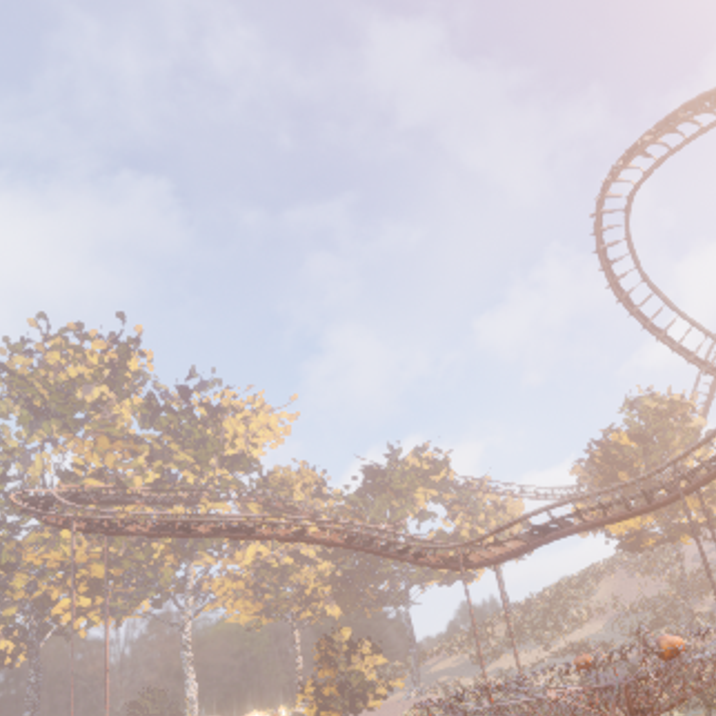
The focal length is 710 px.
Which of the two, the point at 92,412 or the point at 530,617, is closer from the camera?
the point at 530,617

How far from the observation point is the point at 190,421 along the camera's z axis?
69.6 m

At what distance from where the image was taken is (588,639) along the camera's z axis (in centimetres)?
5453

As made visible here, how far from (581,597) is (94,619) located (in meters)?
45.5

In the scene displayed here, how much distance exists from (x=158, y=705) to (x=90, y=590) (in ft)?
37.9

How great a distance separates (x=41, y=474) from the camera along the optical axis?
74905 mm

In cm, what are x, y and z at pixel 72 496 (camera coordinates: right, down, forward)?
(-1888, 953, 5314)

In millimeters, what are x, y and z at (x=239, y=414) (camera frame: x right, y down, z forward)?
(-10806, 5532, 72160)

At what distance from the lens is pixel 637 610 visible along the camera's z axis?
55823 mm

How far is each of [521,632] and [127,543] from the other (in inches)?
1388

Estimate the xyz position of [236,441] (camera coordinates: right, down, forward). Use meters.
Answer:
(-11.29, 8.32, 74.08)

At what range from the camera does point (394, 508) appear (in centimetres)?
6555

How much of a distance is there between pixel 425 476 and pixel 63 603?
3232cm

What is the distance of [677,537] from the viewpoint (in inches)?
1744

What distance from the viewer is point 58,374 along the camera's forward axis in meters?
71.5

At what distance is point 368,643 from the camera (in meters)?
46.0

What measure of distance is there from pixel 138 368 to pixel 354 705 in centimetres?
4799

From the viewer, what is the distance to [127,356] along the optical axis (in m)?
75.2

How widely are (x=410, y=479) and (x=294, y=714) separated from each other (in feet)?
79.2
